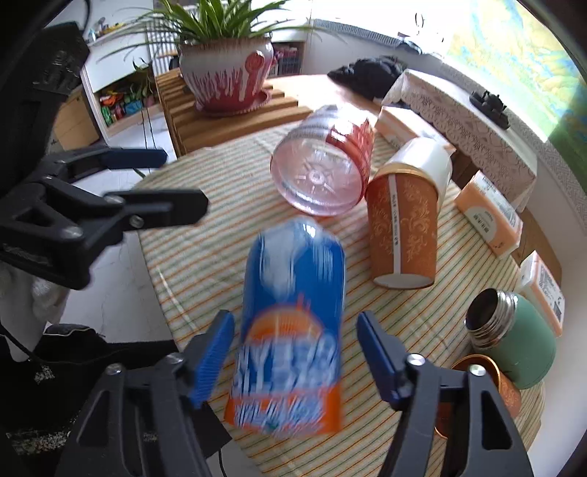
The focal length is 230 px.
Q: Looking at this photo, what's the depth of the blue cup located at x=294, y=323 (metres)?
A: The blue cup located at x=294, y=323 is at a depth of 0.103 metres.
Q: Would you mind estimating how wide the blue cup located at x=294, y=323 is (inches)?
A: The width across the blue cup located at x=294, y=323 works out to 2.1 inches.
